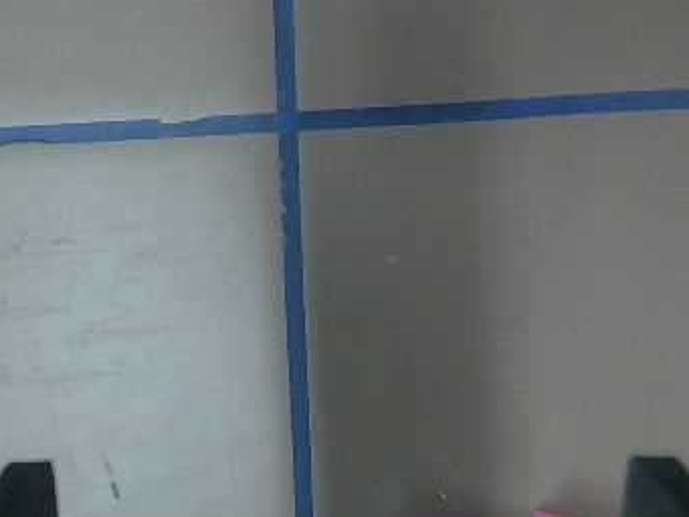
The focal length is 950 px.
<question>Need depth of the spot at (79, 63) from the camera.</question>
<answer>~45.9 centimeters.</answer>
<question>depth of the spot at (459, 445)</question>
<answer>~51.8 centimeters.</answer>
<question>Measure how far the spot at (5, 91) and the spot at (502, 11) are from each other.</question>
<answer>~24.9 centimeters.</answer>
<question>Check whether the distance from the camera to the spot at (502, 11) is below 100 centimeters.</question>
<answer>Yes.</answer>
